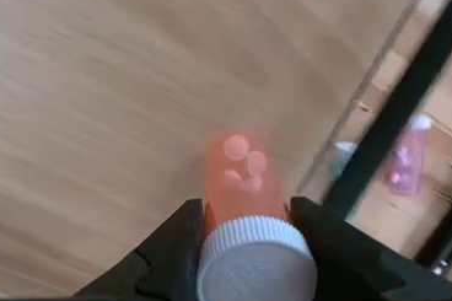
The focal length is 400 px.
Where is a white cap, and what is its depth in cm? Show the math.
Pixel: (258, 268)
Opposite edges: (198, 275), (316, 275)
Span in the image = 316 - 198 = 118 px
True span ~ 2.4 cm
Distance = focal length * true span / span in the image = 400 * 2.4 / 118 = 8.1 cm
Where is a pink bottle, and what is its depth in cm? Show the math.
Pixel: (405, 164)
Opposite edges: (398, 194), (418, 116)
Span in the image = sqrt((418 - 398)**2 + (194 - 116)**2) = 81 px
True span ~ 6.6 cm
Distance = focal length * true span / span in the image = 400 * 6.6 / 81 = 32.6 cm
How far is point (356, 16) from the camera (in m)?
0.136
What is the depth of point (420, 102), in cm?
15.3
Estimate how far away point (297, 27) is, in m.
0.133
